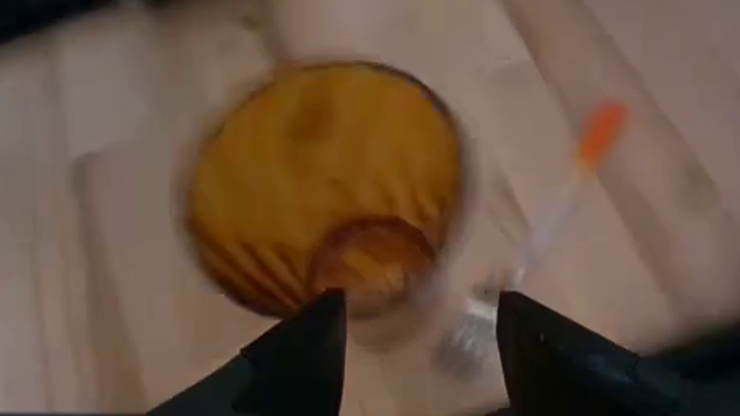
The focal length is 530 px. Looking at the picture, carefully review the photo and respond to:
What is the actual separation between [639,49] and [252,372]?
27.8 cm

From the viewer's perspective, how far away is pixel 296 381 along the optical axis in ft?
0.218

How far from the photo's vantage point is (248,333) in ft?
0.811

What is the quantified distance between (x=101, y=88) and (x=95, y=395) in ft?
0.584

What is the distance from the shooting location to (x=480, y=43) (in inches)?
11.41

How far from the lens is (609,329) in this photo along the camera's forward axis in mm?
220

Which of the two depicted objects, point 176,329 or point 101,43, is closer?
point 176,329

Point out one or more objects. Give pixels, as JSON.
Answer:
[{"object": "cup", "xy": [324, 192]}]

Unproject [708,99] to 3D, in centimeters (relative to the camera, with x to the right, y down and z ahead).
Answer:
(16.8, -5.4, 25.6)

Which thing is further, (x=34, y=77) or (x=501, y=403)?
(x=34, y=77)

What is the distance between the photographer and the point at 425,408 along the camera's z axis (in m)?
0.220

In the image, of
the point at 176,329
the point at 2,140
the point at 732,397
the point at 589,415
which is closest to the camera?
the point at 589,415

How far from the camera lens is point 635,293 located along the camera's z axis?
0.225 meters

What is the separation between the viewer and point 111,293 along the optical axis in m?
0.267

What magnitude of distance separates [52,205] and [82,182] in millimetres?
20

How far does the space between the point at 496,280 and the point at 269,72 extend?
6.81 inches

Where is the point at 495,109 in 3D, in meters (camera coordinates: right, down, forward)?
(0.065, -0.051, 0.272)

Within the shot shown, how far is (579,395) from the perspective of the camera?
7.2 centimetres
